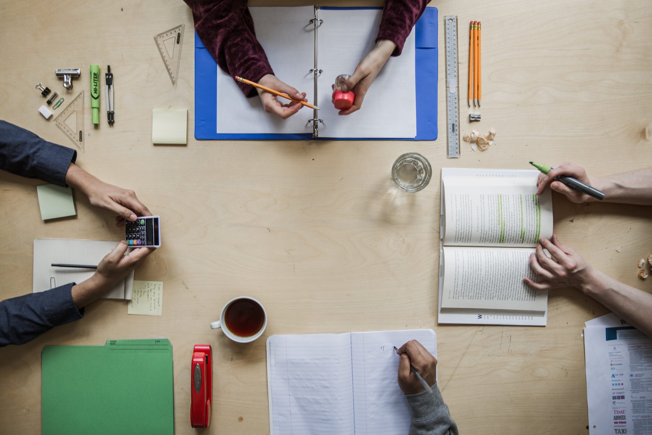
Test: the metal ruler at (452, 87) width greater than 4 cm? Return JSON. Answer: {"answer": false}
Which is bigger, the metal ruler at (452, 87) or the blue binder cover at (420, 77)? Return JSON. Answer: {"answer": "blue binder cover"}
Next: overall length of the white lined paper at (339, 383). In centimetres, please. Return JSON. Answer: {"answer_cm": 37.0}
